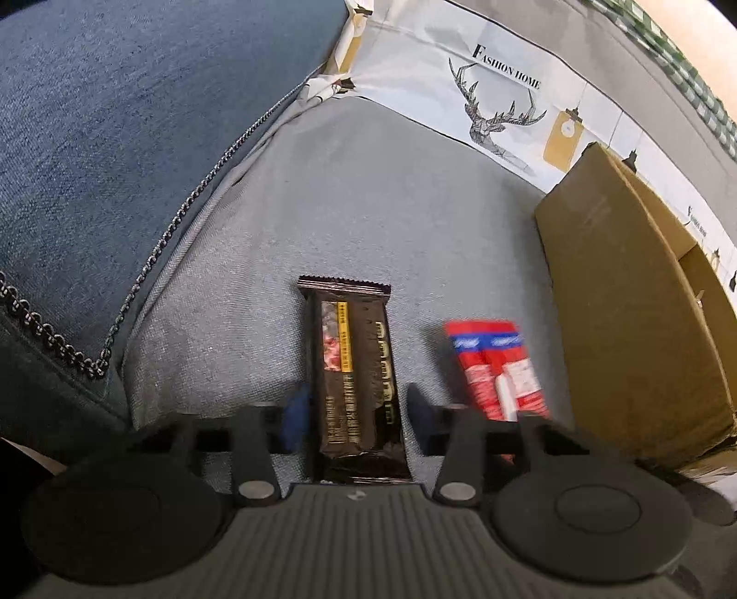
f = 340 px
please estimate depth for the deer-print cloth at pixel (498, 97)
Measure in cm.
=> Maybe 47.9 cm.
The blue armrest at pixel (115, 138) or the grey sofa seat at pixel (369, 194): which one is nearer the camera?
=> I'd say the blue armrest.
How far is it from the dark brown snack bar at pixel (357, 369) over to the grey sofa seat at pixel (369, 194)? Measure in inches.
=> roughly 7.2 in
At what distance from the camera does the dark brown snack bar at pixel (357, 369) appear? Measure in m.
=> 0.152 m, roughly.
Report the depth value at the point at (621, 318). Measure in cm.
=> 20.9 cm from the camera.
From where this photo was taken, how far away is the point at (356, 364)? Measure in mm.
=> Somewhere near 153 mm.
